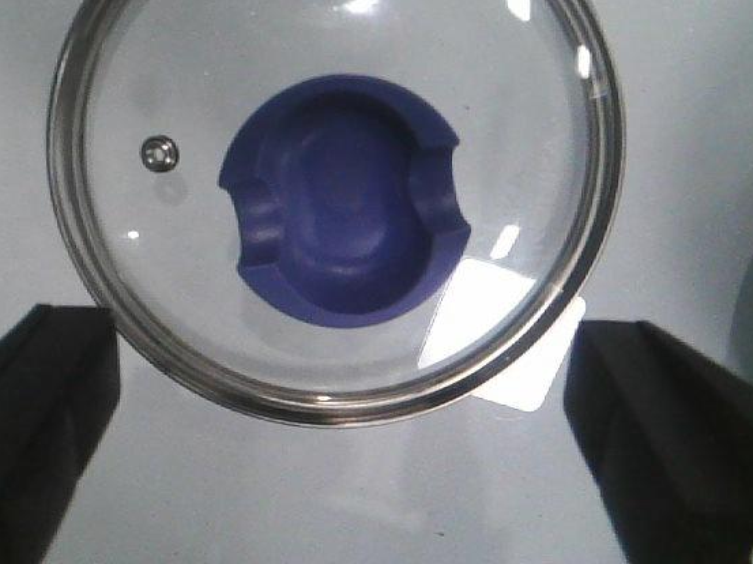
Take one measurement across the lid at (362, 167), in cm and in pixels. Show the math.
Real size: about 18.0 cm
Opposite edges: (49, 167), (621, 167)
Size in pixels = 621 - 49 = 572 px
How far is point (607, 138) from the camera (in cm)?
21.5
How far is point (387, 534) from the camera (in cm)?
24.3
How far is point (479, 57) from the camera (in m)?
0.21
